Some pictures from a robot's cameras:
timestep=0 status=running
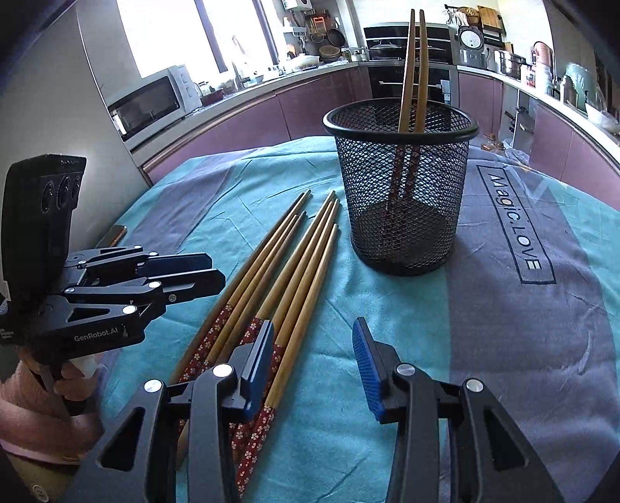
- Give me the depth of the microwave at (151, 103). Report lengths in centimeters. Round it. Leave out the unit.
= 58
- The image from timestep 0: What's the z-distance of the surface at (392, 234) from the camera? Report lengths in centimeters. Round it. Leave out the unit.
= 14
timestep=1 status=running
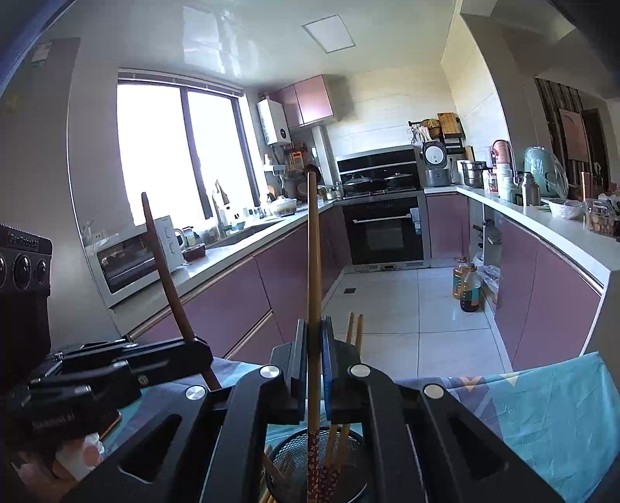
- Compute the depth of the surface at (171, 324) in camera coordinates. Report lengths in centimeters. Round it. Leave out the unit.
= 70
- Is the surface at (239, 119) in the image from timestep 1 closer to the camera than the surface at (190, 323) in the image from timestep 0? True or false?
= false
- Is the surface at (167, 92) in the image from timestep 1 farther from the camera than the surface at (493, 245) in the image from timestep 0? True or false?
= true
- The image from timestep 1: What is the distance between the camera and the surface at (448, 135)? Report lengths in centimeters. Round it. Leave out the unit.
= 208
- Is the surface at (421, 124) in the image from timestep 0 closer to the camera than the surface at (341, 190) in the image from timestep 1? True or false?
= true
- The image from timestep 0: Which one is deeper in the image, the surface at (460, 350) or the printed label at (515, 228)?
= printed label at (515, 228)
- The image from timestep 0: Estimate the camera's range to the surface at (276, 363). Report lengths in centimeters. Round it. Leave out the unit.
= 13
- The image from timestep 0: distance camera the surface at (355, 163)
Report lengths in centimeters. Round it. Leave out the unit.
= 11
